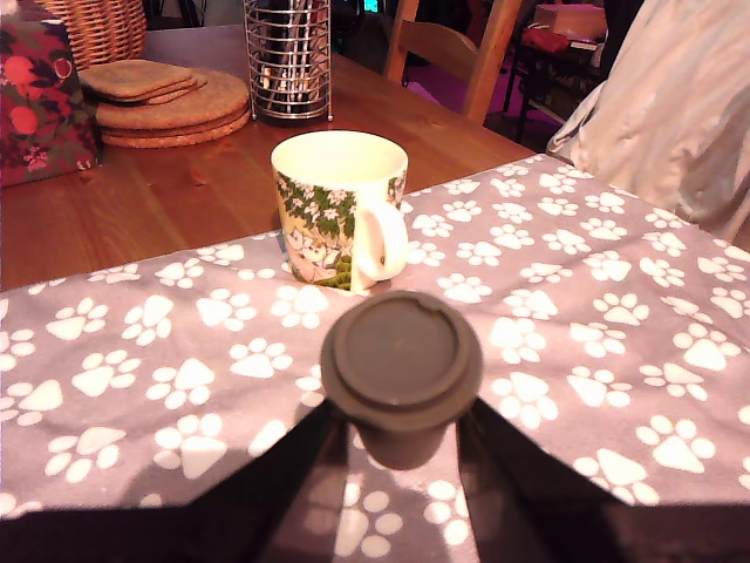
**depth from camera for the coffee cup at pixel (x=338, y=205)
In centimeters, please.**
29.9

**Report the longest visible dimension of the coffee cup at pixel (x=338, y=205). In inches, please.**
4.2

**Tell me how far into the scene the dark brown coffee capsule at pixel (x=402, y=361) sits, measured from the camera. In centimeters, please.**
11.1

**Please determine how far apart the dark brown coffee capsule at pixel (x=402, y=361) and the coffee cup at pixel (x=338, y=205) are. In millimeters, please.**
199

